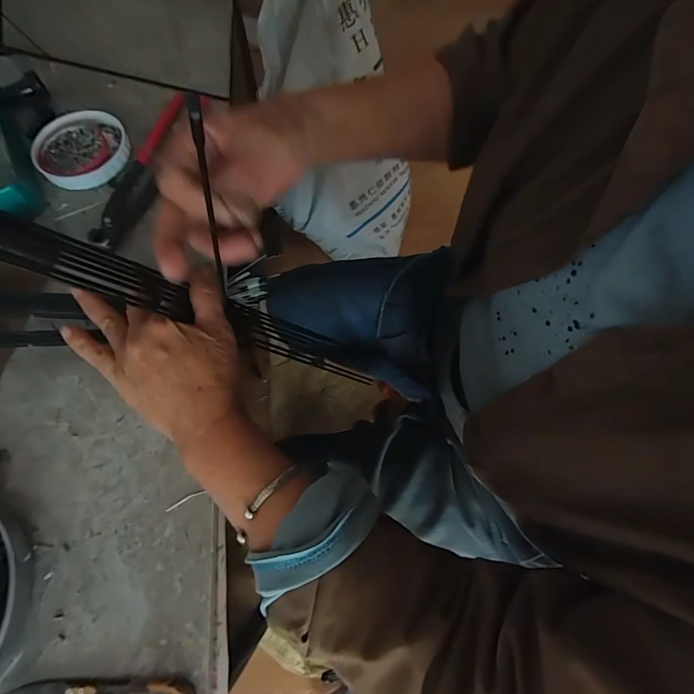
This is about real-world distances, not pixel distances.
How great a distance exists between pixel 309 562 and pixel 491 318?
22.1cm

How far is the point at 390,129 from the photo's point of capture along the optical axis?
0.329 meters

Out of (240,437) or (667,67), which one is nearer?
(667,67)

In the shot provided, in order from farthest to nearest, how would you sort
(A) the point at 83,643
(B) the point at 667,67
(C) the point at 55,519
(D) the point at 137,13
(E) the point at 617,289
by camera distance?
(D) the point at 137,13 > (C) the point at 55,519 > (A) the point at 83,643 > (E) the point at 617,289 > (B) the point at 667,67

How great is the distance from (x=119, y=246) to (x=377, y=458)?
358 millimetres

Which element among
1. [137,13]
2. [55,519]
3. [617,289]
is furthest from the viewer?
[137,13]

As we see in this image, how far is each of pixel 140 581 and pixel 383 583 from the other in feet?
0.562

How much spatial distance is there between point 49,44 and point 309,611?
0.651m

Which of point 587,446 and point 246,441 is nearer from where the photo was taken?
point 587,446

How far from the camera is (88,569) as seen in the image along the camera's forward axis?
0.268 m

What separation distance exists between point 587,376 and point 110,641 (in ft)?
1.077

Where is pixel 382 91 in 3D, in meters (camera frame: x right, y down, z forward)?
(0.028, -0.204, 0.314)

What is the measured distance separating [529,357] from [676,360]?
10.2 cm

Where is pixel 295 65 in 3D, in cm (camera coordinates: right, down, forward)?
(-11.0, -58.9, 81.9)

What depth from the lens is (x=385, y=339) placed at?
0.568 m

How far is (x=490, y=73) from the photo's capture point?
1.001ft

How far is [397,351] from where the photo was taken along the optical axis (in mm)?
582

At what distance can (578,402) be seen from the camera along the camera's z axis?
20.3 centimetres

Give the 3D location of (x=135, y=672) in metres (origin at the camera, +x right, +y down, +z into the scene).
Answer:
(-0.133, 0.203, 0.248)

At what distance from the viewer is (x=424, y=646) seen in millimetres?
188

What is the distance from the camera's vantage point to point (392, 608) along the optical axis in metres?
0.200

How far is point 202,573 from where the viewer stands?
268 mm

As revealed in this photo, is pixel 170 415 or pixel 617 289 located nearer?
pixel 617 289
